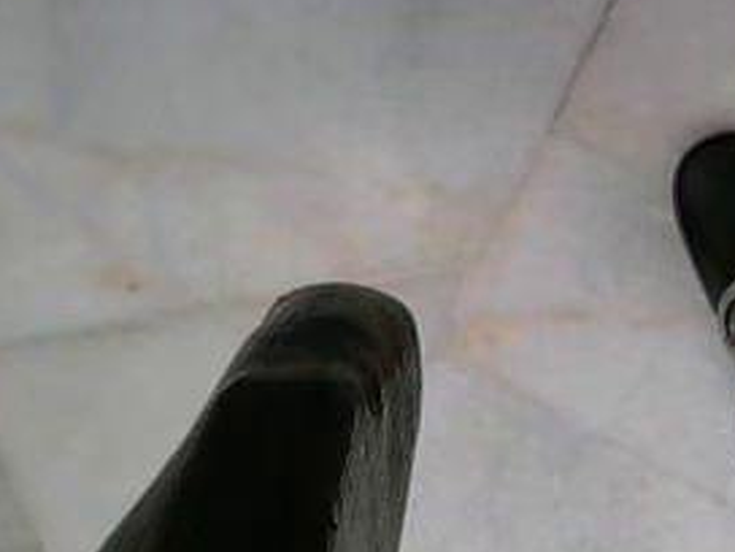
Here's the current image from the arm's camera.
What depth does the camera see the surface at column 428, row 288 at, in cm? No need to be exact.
67 cm

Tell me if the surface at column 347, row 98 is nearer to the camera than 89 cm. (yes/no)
Yes

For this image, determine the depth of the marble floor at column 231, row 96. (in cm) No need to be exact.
68 cm

